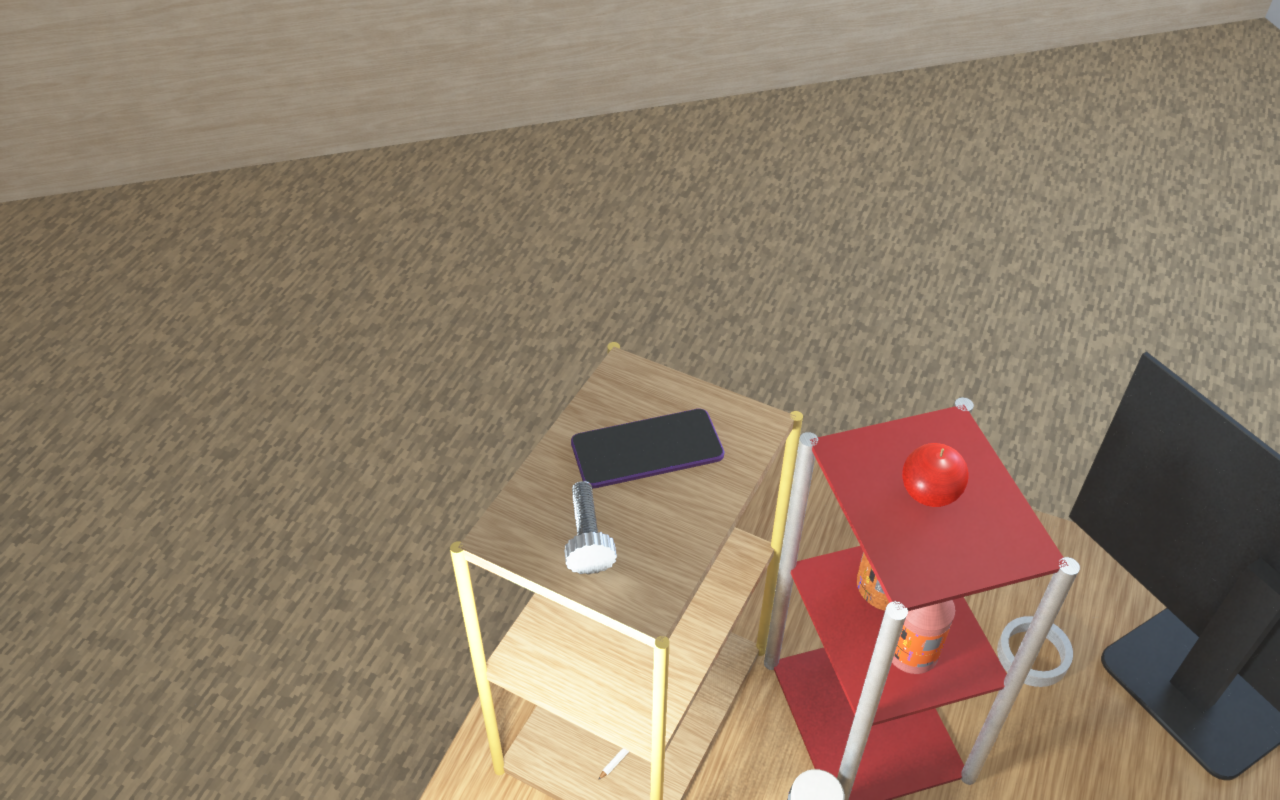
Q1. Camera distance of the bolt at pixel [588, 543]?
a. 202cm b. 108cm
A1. b

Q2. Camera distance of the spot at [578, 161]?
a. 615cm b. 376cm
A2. b

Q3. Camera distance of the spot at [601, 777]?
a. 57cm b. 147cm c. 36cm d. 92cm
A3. b

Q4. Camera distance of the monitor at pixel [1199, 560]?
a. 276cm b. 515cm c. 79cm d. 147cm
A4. d

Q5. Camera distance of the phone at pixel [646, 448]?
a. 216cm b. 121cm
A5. b

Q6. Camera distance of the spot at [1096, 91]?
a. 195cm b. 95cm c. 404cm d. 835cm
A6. c

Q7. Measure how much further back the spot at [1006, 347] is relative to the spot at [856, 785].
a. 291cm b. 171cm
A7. b

